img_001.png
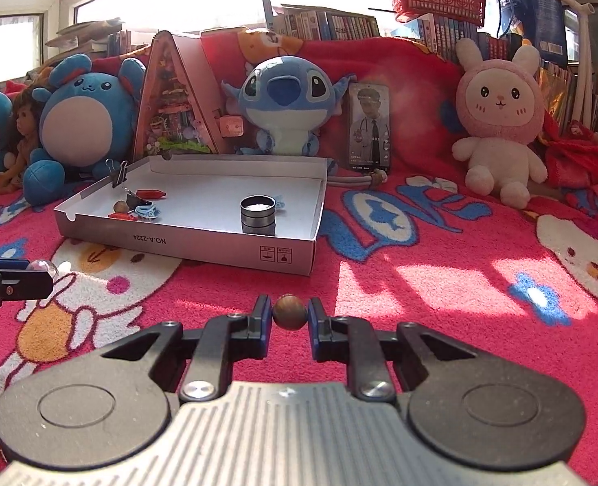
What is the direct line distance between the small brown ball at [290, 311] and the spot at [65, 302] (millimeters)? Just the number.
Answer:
210
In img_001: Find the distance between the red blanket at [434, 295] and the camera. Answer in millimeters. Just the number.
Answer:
226
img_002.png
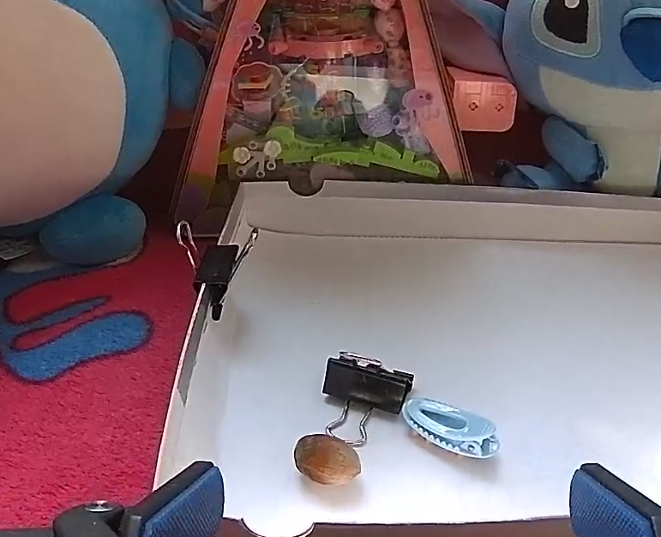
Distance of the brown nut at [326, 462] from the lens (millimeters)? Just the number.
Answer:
214
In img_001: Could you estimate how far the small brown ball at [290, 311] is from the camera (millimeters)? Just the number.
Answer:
118
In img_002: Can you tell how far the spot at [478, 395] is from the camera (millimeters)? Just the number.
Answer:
262
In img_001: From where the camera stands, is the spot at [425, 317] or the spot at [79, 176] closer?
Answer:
spot at [425, 317]
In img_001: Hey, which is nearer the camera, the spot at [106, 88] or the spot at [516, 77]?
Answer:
spot at [516, 77]
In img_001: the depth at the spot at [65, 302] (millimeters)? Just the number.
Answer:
197
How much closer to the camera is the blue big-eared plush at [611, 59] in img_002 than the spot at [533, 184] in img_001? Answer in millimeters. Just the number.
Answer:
65
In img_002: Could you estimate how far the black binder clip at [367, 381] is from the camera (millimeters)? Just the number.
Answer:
249
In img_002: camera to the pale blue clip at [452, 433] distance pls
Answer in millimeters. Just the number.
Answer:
228
